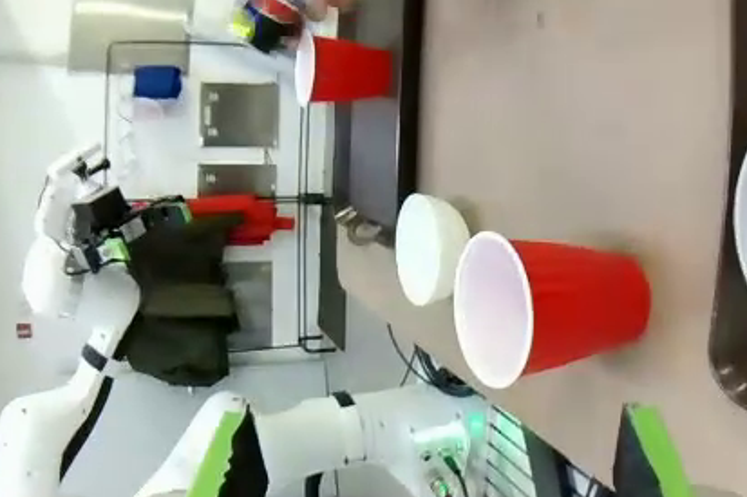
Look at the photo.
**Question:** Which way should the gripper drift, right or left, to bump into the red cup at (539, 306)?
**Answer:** right

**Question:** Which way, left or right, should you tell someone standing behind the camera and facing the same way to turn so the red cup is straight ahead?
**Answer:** right

